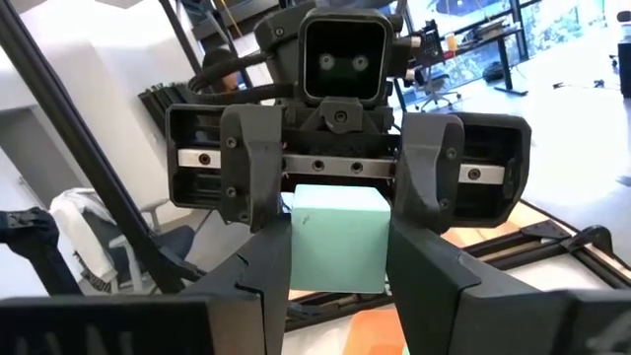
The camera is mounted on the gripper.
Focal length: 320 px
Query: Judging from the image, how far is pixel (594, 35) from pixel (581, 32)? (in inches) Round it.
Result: About 6 in
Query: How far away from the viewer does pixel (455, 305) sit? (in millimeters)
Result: About 64 mm
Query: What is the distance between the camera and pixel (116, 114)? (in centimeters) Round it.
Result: About 393 cm
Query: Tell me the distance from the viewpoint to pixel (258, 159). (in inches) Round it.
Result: About 5 in
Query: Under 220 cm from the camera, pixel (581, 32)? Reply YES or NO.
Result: NO
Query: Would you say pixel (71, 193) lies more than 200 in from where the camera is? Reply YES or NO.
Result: NO
